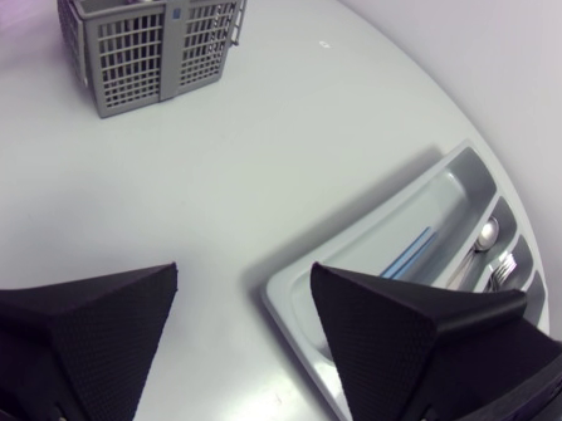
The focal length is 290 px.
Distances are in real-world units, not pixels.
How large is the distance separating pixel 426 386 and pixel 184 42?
27.3 centimetres

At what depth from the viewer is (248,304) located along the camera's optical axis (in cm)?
20.5

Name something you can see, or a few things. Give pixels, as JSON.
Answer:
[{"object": "fork", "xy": [504, 268]}, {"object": "spoon", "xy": [482, 236]}]

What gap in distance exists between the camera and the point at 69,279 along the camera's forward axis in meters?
0.164

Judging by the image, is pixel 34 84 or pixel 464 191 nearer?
pixel 34 84

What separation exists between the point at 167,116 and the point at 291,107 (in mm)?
140

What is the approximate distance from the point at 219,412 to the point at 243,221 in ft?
0.502

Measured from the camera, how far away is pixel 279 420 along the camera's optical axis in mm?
173

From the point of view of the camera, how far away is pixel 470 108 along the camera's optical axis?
1.696ft

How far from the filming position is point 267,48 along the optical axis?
1.184ft

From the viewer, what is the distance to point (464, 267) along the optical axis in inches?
11.70

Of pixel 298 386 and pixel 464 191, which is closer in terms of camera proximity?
pixel 298 386

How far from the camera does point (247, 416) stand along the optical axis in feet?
0.548

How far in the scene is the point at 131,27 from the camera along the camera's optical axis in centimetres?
16.3

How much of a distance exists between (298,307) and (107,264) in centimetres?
14.9

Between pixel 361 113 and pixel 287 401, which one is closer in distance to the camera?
pixel 287 401

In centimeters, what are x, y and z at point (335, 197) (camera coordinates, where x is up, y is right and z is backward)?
(1.2, 5.3, -27.7)

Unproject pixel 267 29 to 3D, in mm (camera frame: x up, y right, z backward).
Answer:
(287, -15, -390)
